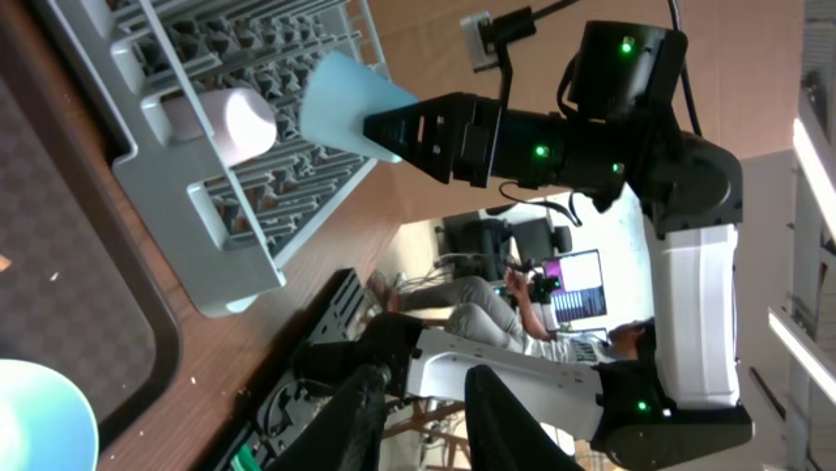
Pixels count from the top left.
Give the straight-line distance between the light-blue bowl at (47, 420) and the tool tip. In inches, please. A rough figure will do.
Estimated at 11 in.
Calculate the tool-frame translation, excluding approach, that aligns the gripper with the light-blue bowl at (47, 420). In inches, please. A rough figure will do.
It's 9 in left and 5 in down.
